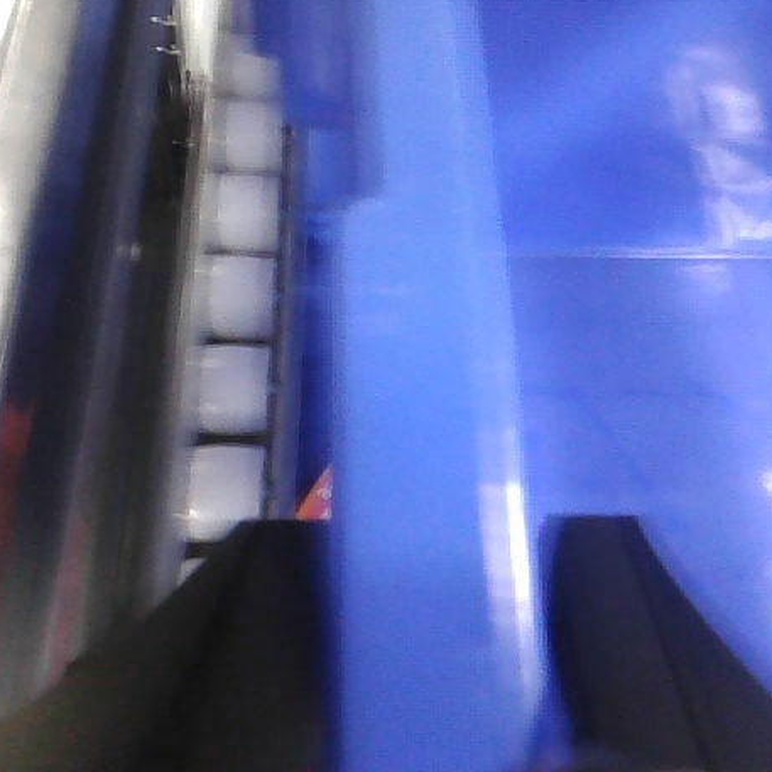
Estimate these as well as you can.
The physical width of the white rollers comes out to three centimetres.
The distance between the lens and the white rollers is thirty-two centimetres.
